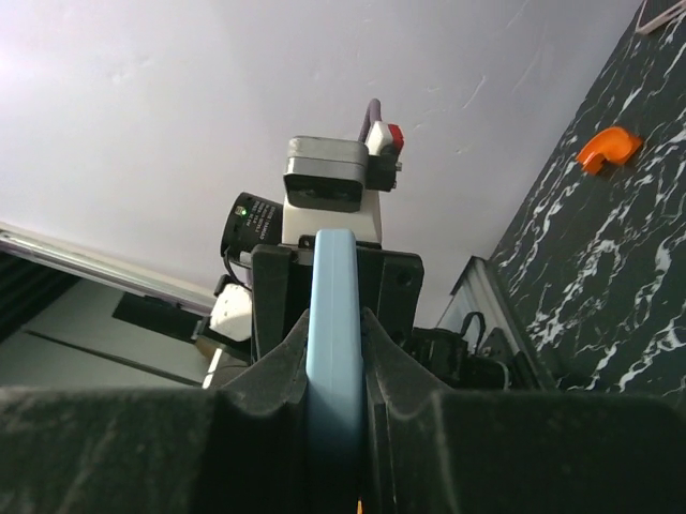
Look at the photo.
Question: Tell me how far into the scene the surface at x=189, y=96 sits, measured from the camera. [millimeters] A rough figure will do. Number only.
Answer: 713

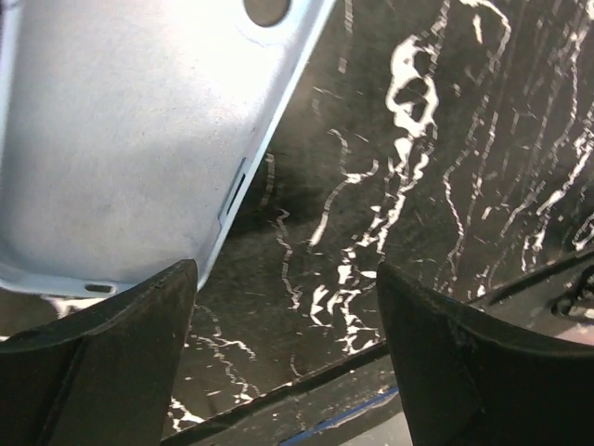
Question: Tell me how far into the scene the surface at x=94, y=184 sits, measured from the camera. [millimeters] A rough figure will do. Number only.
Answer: 124

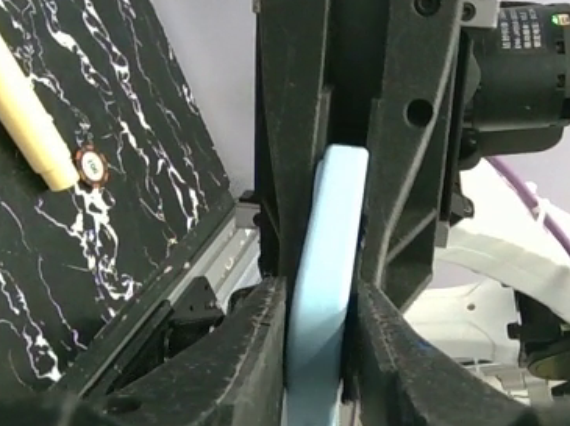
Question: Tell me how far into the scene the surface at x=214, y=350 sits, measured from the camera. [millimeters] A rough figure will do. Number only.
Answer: 98

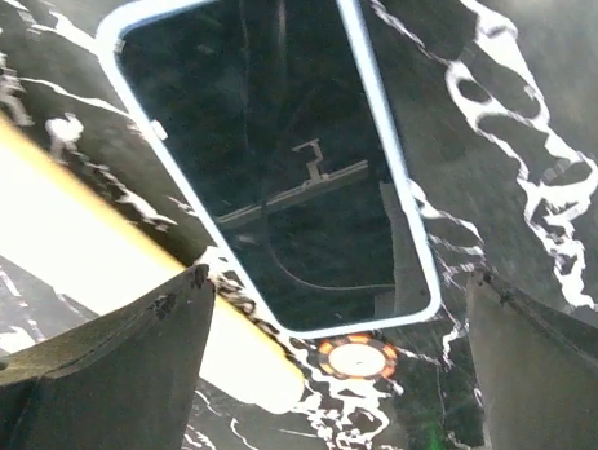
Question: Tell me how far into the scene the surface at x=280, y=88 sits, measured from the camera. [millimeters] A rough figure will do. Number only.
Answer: 162

